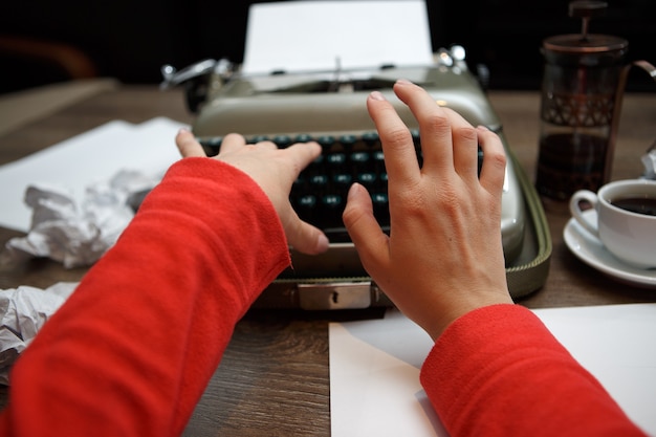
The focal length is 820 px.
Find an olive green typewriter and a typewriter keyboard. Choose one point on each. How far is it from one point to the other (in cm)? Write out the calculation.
Olive green typewriter: pixel (351, 164), depth ≈ 77.3 cm
Typewriter keyboard: pixel (335, 177), depth ≈ 76.1 cm
Difference across the image ≈ 2.0 cm
Depth difference = 77.3 − 76.1 = 1.2 cm
Distance = √(difference across the image² + depth difference²) = √(2.0² + 1.2²) = 2.3 cm
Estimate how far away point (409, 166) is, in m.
0.625
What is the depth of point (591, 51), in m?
0.764
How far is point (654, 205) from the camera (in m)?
0.714
